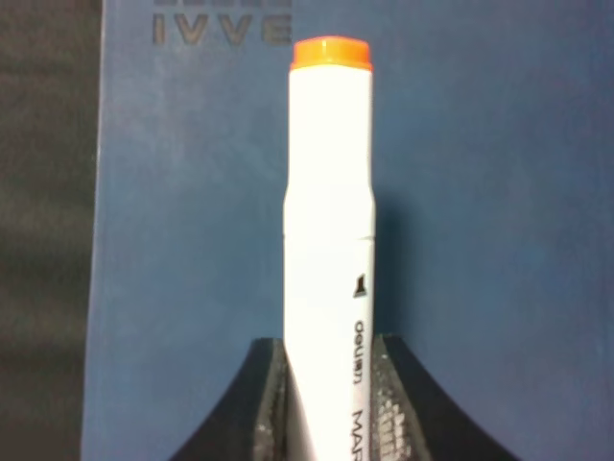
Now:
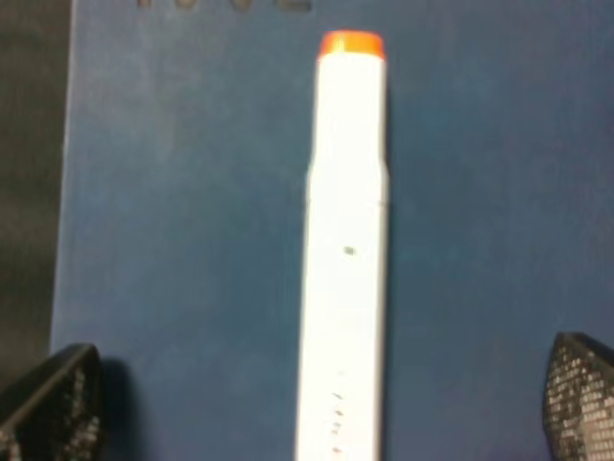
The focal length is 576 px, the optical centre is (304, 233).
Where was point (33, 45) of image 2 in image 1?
[66, 72]
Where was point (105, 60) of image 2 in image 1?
[129, 86]
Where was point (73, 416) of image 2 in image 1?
on the gripper
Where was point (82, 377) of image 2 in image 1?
on the gripper
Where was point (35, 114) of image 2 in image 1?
[70, 130]
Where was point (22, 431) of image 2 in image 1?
on the gripper
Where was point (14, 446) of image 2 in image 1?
on the gripper
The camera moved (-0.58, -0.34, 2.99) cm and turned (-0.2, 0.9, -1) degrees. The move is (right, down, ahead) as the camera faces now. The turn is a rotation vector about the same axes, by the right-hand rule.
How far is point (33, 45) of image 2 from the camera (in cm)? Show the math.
Same point in image 1: (66, 72)
Lens distortion: small
With the camera's turn undone = (66, 72) rotated by (0.2, -0.9, 1) degrees = (58, 65)
Parallax in x = 58 - 33 = 25 px
Pixels from centre = 58 - 304 = -246 px
Depth = (focal length × move right - pixels from centre × move ahead) / parallax = (576 × (-0.58) - (-246) × 2.99) / 25 = (-334.08 - (-735.54)) / 25 = 401.46 / 25 = 16.1 cm
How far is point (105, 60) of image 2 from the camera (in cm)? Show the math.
Same point in image 1: (129, 86)
Lens distortion: small
With the camera's turn undone = (129, 86) rotated by (0.2, -0.9, 1) degrees = (122, 80)
Parallax in y = 80 - 60 = 20 px
Pixels from centre = 80 - 233 = -153 px
Depth = (focal length × move down - pixels from centre × move ahead) / parallax = (576 × (-0.34) - (-153) × 2.99) / 20 = (-195.84 - (-457.47)) / 20 = 261.63 / 20 = 13.1 cm
